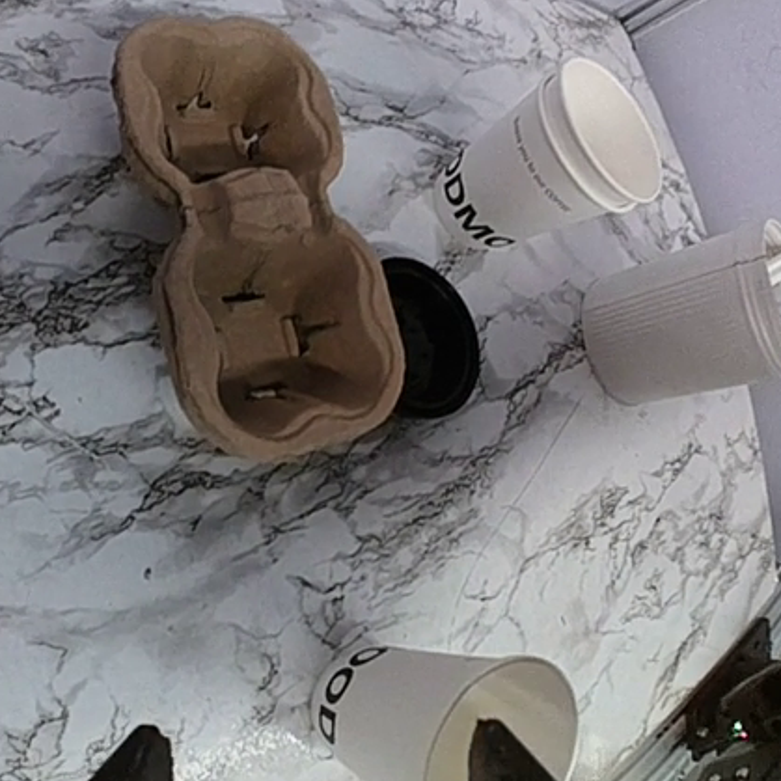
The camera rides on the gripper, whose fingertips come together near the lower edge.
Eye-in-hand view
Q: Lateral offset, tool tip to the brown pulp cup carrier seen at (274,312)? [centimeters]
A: left 2.0cm
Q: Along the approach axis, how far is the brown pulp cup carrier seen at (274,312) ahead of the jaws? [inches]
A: 9.1in
